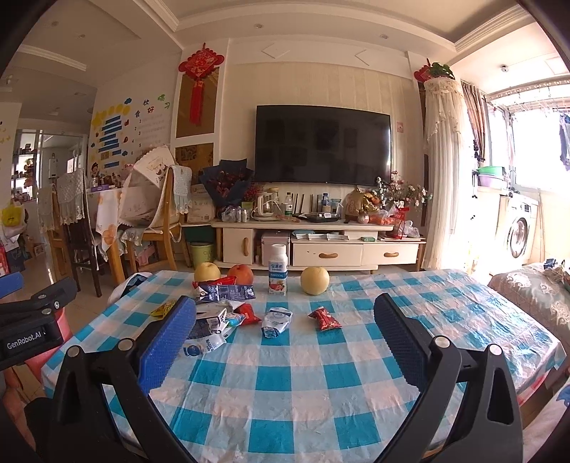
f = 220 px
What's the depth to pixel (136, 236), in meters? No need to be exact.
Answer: Approx. 1.43 m.
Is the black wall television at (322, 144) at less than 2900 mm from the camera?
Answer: Yep.
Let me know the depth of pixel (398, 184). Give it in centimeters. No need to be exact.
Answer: Approx. 182 cm.
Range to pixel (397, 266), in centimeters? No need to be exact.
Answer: Approx. 187 cm.
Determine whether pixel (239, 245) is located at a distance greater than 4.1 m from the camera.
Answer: Nope.
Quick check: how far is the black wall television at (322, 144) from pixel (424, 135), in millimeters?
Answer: Approx. 1066 mm.
